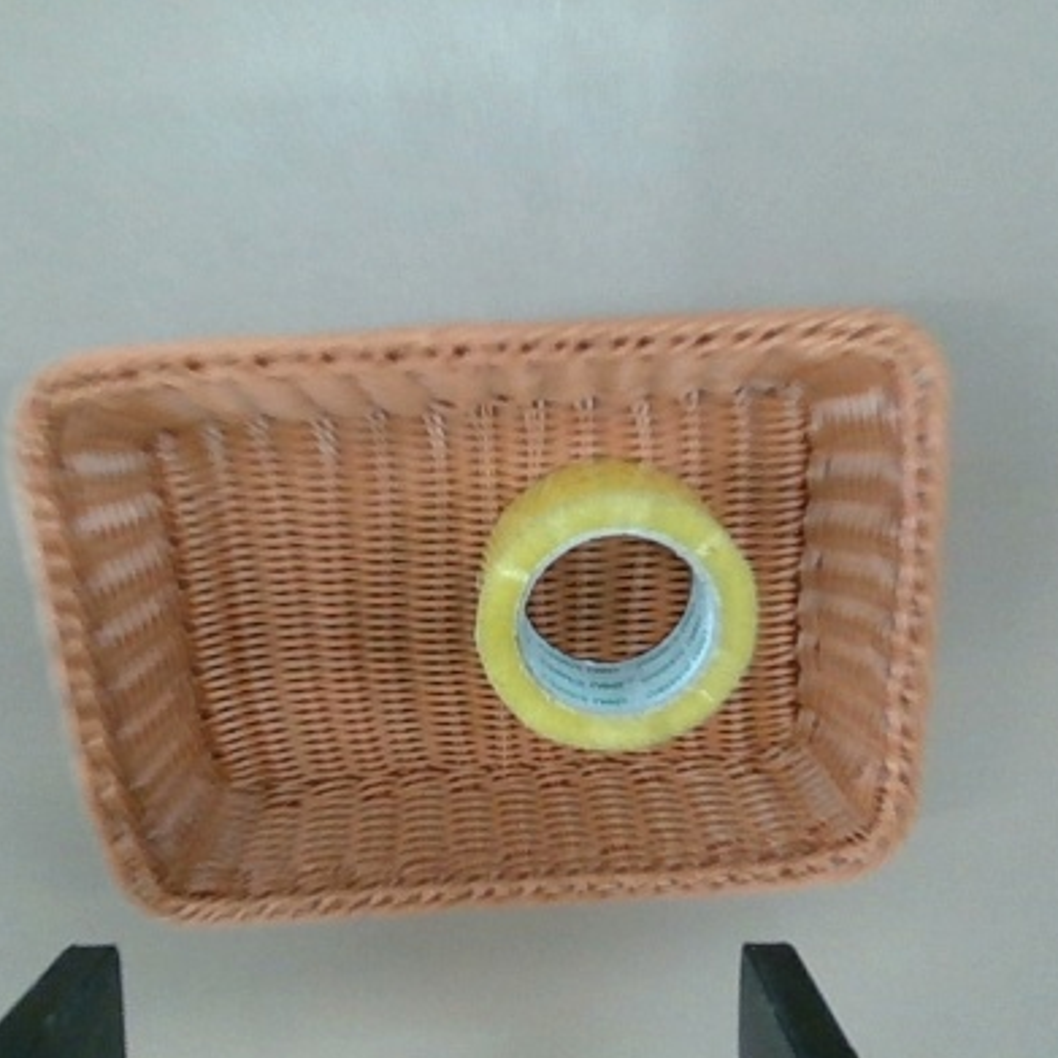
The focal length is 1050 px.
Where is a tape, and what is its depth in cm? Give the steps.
Location: (639, 702)
Edge pixels: (616, 461), (616, 748)
Size in the image = 748 - 461 = 287 px
Actual size ≈ 11.6 cm
Distance = focal length * actual size / size in the image = 1050 * 11.6 / 287 = 42.4 cm
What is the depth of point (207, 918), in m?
0.443
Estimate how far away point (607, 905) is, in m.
0.521
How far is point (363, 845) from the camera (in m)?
0.463
